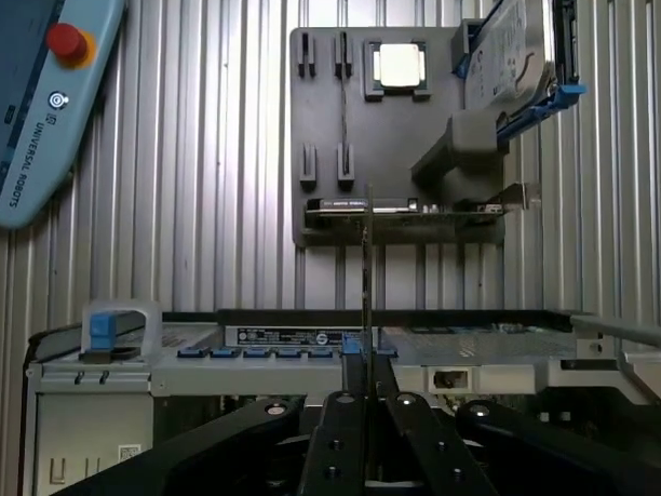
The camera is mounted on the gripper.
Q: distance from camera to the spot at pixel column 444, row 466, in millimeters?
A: Roughly 78 millimeters.
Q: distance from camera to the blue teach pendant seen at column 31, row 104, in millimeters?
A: Roughly 383 millimeters.
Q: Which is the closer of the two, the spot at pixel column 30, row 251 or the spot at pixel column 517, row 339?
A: The spot at pixel column 517, row 339.
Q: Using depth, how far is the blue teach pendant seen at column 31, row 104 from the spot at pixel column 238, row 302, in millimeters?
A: Roughly 260 millimeters.
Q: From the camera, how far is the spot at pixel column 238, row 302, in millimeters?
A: Roughly 411 millimeters.
